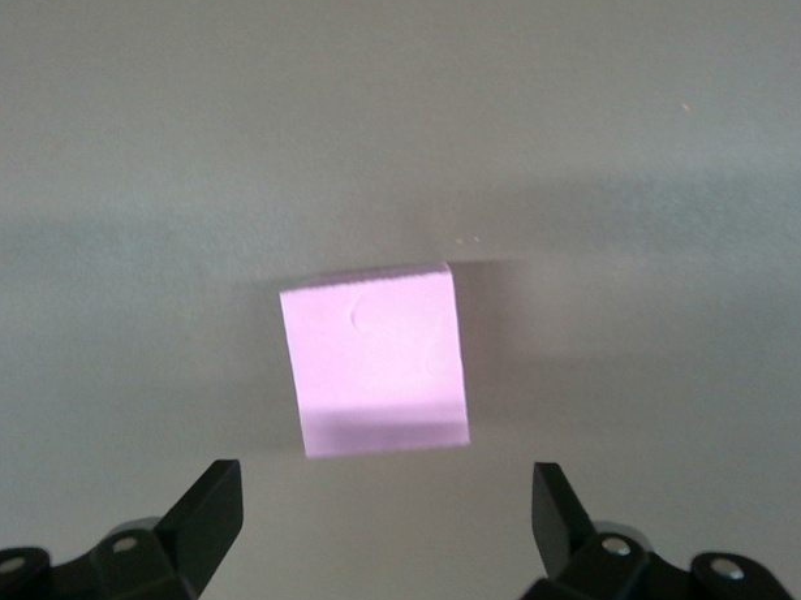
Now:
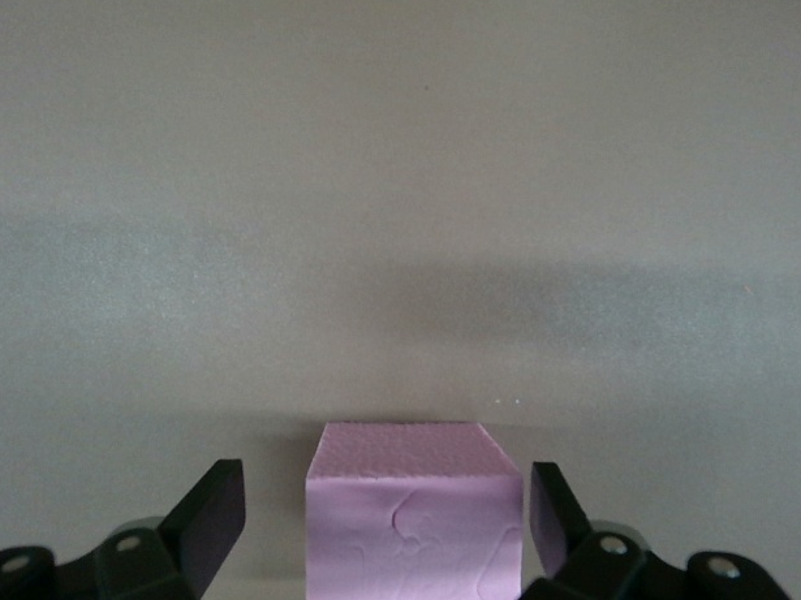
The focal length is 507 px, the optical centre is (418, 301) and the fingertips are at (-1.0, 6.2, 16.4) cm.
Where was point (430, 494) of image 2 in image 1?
[380, 295]
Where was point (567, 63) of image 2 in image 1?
out of view
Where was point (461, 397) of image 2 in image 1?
[426, 241]
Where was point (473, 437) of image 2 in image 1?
[432, 266]
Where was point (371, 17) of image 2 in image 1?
out of view
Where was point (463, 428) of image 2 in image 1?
[427, 265]
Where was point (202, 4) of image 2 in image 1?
out of view
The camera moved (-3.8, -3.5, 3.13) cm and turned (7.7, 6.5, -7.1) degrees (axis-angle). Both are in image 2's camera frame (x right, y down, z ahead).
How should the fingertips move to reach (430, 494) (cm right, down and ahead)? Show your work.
Match in image 1: (380, 295)
Lens distortion: small
Without the rotation = (380, 295) rotated by (-7.7, -6.5, 7.1) degrees = (318, 355)
Shift in y = 355 − 494 = -139 px
Pixels from centre = 355 − 301 = 54 px
Depth = (focal length × move down − pixels from centre × move ahead) ÷ shift = (507 × (-3.5) − 54 × 3.13) ÷ (-139) = (-1774.5 − 169.02) ÷ (-139) = -1943.52 ÷ (-139) = 14.0 cm
Right of the camera = (x − centre x) × depth ÷ focal length = (430 − 418) × 14.0 ÷ 507 = 0.3 cm
Down from the camera = (y − centre y) × depth ÷ focal length = (494 − 301) × 14.0 ÷ 507 = 5.3 cm
From the fingertips = (right, down, depth) − fingertips = (0.3, 5.3, 14.0) − (-1.0, 6.2, 16.4) = (1.3, -0.9, -2.4) cm
Between the fingers? maybe
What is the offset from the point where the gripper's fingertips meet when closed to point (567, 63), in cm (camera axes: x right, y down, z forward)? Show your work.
Match in image 1: out of view, so can't triangulate
Depth by eye ≈ 19.9 cm
Right of the camera = (x − centre x) × depth ÷ focal length = (567 − 418) × 19.9 ÷ 507 = 5.8 cm
Down from the camera = (y − centre y) × depth ÷ focal length = (63 − 301) × 19.9 ÷ 507 = -9.3 cm
From the fingertips = (right, down, depth) − fingertips = (5.8, -9.3, 19.9) − (-1.0, 6.2, 16.4) = (6.8, -15.5, 3.5) cm
Between the fingers? no
